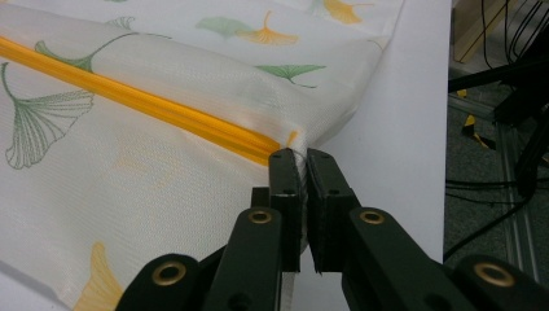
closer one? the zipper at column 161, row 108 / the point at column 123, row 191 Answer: the point at column 123, row 191
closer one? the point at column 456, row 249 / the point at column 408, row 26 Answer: the point at column 408, row 26
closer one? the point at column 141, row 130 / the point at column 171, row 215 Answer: the point at column 171, row 215
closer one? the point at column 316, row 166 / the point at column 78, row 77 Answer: the point at column 316, row 166
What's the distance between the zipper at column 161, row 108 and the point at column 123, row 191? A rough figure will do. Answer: 2 in
